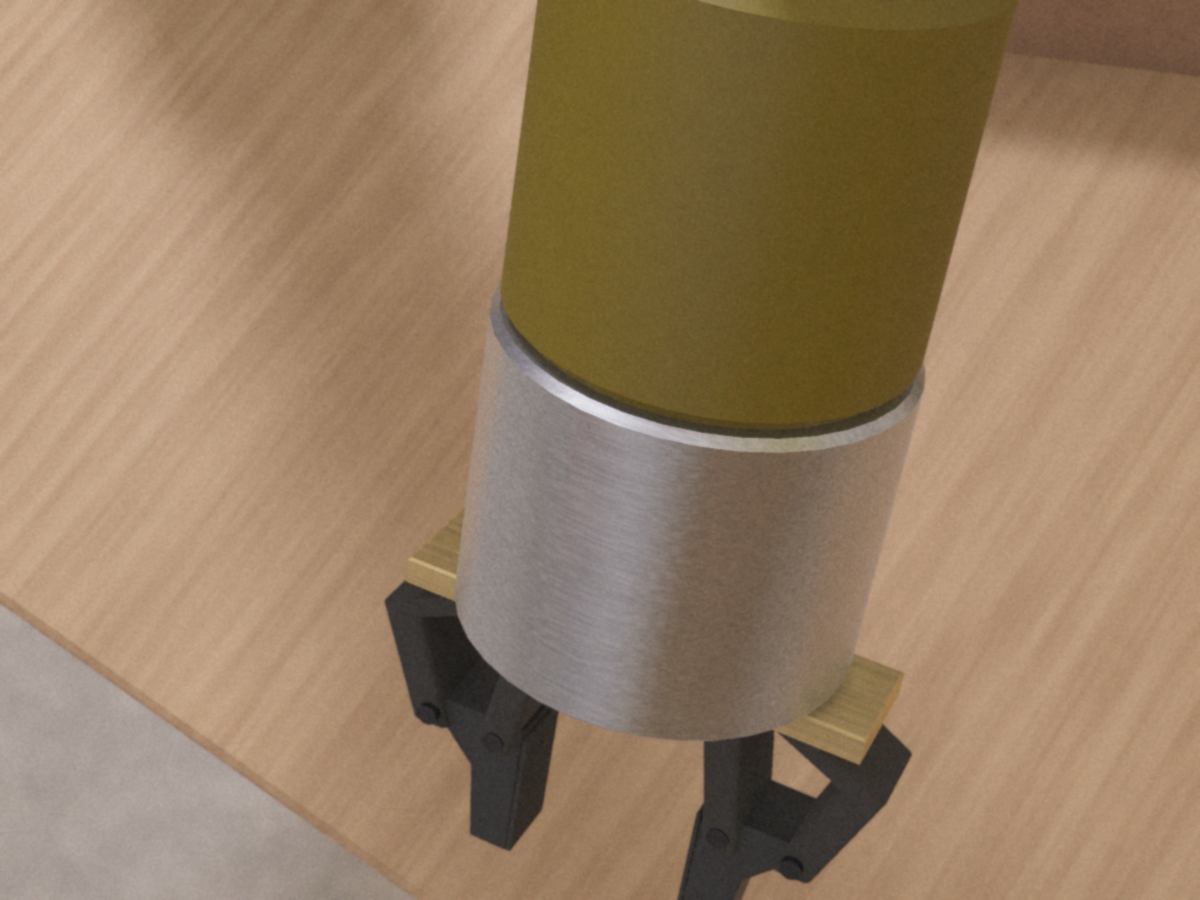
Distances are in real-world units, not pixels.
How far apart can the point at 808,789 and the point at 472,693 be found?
0.545ft

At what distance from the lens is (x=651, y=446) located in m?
0.30

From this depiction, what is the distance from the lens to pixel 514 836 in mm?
396

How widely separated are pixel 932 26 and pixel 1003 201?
322 mm

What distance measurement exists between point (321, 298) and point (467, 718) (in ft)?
0.72

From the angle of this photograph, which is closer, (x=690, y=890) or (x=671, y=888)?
(x=690, y=890)

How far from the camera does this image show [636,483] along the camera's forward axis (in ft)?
1.00

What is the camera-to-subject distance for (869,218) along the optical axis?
0.28m

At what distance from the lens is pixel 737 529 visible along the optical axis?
12.15 inches

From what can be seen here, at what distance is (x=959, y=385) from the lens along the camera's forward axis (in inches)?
22.21

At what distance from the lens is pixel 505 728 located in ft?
1.24

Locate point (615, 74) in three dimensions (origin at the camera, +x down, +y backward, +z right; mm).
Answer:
(-54, -279, 2)

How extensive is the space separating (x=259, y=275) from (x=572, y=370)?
29.0 centimetres

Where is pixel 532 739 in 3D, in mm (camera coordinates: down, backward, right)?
(58, -384, -13)

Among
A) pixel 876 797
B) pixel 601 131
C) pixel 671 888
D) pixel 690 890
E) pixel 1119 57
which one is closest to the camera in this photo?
pixel 601 131

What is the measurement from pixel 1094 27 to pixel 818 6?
0.34 m

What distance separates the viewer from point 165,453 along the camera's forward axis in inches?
21.92

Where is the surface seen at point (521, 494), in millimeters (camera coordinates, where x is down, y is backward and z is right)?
(7, -321, -13)

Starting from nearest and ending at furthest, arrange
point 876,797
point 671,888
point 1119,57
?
point 876,797, point 671,888, point 1119,57

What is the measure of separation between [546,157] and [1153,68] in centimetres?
35.7

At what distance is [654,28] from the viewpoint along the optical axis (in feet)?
0.89

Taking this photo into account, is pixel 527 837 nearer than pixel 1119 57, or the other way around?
pixel 527 837
